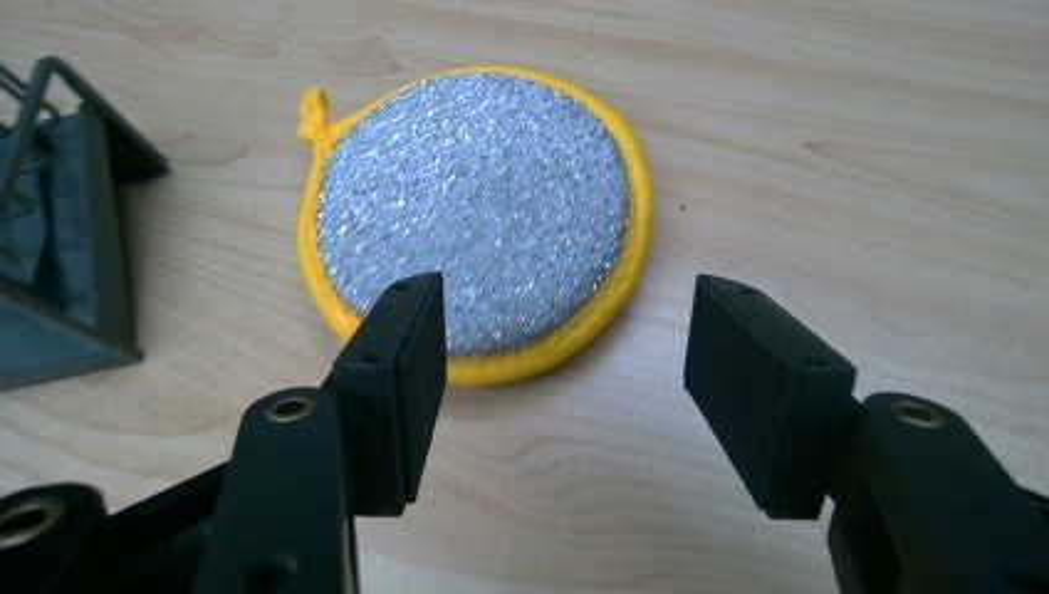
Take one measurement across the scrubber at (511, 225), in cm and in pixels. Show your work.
Real size ≈ 11.5 cm
Endpoints: (298, 225), (649, 225)
Size in the image = 649 − 298 = 351 px
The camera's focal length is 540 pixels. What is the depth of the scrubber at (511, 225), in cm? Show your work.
Distance from the camera = focal length × real size ÷ size in the image = 540 × 11.5 ÷ 351 = 17.7 cm
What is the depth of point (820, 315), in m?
0.168
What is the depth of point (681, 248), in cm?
18.5
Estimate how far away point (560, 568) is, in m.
0.148
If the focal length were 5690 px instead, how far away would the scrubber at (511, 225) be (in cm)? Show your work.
Distance from the camera = focal length × real size ÷ size in the image = 5690 × 11.5 ÷ 351 = 186.4 cm
